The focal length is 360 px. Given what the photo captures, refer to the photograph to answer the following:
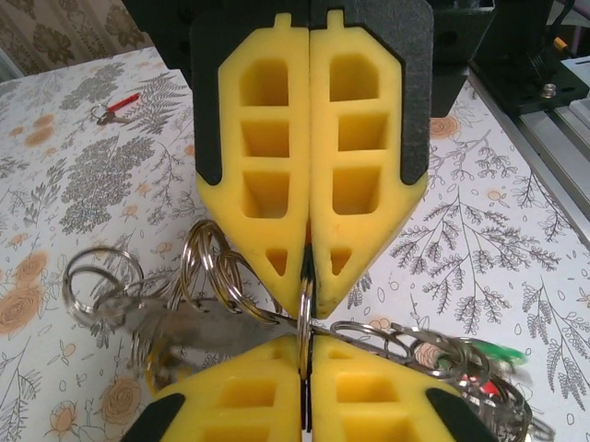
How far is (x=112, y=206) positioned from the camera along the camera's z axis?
35.3 centimetres

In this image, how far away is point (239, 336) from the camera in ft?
0.76

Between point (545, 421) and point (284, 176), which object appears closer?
point (284, 176)

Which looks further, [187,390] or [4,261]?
[4,261]

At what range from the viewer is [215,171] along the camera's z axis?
0.261ft

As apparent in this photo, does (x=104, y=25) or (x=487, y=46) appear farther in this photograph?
(x=104, y=25)

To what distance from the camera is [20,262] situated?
0.33 meters

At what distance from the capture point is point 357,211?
0.09 m

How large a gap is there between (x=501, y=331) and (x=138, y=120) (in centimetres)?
44.6

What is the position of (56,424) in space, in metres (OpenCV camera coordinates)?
(-0.154, 0.129, 0.227)

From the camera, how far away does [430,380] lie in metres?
0.07

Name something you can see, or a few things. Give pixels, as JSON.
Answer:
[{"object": "keyring", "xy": [302, 311]}]

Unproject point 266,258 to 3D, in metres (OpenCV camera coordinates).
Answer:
(-0.007, 0.008, 0.080)

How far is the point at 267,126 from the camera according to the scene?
0.260 ft

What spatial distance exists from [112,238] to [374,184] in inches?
12.06

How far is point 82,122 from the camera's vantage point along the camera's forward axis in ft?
1.57

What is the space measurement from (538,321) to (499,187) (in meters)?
0.11

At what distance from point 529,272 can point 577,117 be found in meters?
0.17
